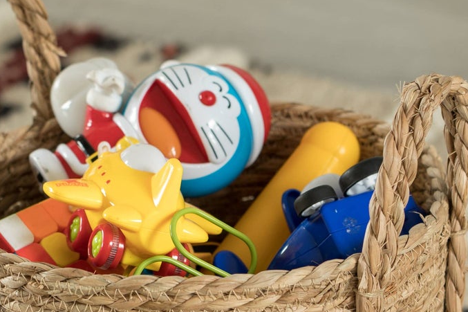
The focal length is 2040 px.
In this image, the depth of the red and white toy at 159,119 is roughly 32.8 in.
The distance from the camera to the point at 250,259 is 32.9 in.
The distance from the yellow plastic cylinder toy at 294,175 to the red and white toy at 159,119 is 2.4 in.
As far as I can tell, the yellow plastic cylinder toy at 294,175 is 33.2 in from the camera.
The camera sees the green wire loop at 193,254 at a depth of 31.1 in.
The range from the camera to the point at 26,0 is 33.1 in.
The point at 142,216 appears at a camera distance of 30.7 in.
The image puts the point at 83,221 at a depth of 31.5 in.
